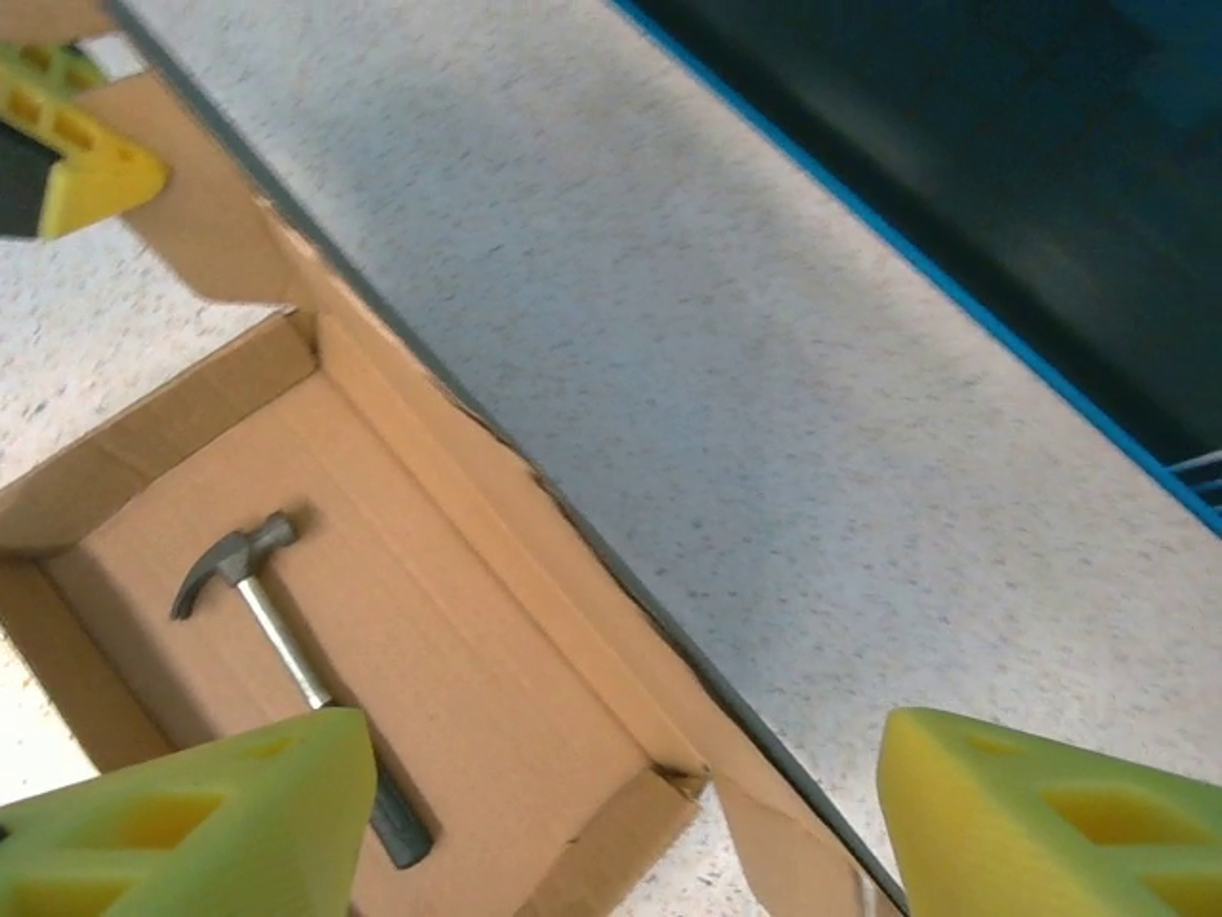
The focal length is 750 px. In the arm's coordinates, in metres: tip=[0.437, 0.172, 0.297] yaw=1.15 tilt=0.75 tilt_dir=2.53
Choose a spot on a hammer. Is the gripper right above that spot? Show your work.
Hammer: pixel (235, 558)
Where the gripper would land: (521, 696)
Error right in the image ≈ -0.135 m
Error up in the image ≈ 0.062 m
Image right, in the arm's axes = (cos(yaw), sin(yaw)) = (cos(1.15), sin(1.15)) = (0.408, 0.913)
Image up, in the arm's axes = (-sin(yaw), cos(yaw)) = (-0.913, 0.408)
Move = error right × image right + error up × image up = -0.135 × (0.408, 0.913) + 0.062 × (-0.913, 0.408) = (-0.112, -0.098) m
Target = tip + move = (0.437, 0.172) + (-0.112, -0.098) = (0.325, 0.074) m
Length of the move = √((-0.112)² + (-0.098)²) = 0.149 m
Lined up (within 0.02 m)? 0.149 ≥ 0.02, so no
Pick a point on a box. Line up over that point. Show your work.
Box: pixel (558, 740)
Where the gripper would land: (521, 696)
Error right in the image ≈ 0.018 m
Error up in the image ≈ -0.020 m
Image right, in the arm's axes = (cos(yaw), sin(yaw)) = (cos(1.15), sin(1.15)) = (0.408, 0.913)
Image up, in the arm's axes = (-sin(yaw), cos(yaw)) = (-0.913, 0.408)
Move = error right × image right + error up × image up = 0.018 × (0.408, 0.913) + (-0.020) × (-0.913, 0.408) = (0.026, 0.008) m
Target = tip + move = (0.437, 0.172) + (0.026, 0.008) = (0.463, 0.180) m
Length of the move = √(0.026² + 0.008²) = 0.027 m
Lined up before the move (within 0.02 m)? 0.027 ≥ 0.02, so no
